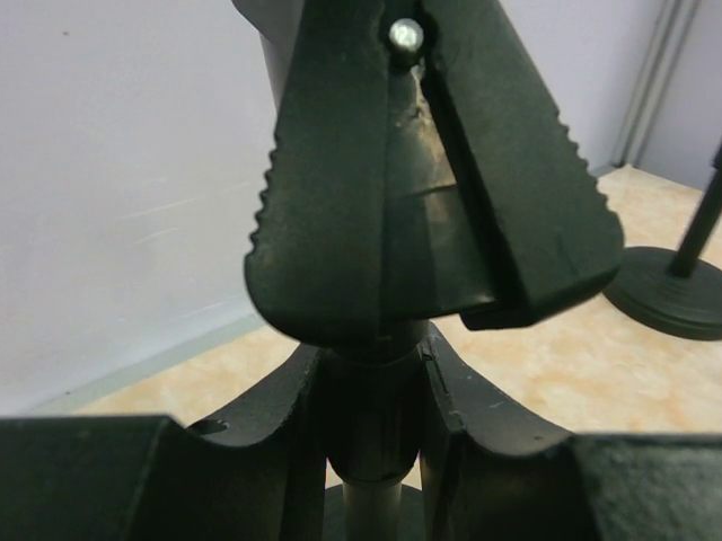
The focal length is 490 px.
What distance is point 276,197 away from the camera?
67mm

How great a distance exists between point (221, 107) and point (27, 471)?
0.931ft

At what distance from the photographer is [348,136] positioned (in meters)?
0.069

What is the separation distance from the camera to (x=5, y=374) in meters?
0.277

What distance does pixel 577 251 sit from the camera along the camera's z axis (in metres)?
0.064

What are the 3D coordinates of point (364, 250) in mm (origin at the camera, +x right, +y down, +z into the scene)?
(1, -3, 66)

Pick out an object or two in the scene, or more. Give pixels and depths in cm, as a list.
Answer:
- mic holder (329, 203): 6.7 cm

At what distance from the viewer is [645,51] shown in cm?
58.9

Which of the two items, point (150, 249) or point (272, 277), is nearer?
point (272, 277)

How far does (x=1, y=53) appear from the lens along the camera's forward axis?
0.215 meters

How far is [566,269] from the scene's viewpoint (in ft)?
0.208

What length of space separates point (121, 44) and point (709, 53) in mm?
645

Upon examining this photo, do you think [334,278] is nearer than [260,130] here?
Yes

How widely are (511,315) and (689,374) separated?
32.3 centimetres

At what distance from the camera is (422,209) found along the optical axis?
0.069 m

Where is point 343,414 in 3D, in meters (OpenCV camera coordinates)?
(-0.004, 0.031, 0.105)

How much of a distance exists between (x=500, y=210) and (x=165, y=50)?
24.9cm

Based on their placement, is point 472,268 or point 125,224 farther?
point 125,224
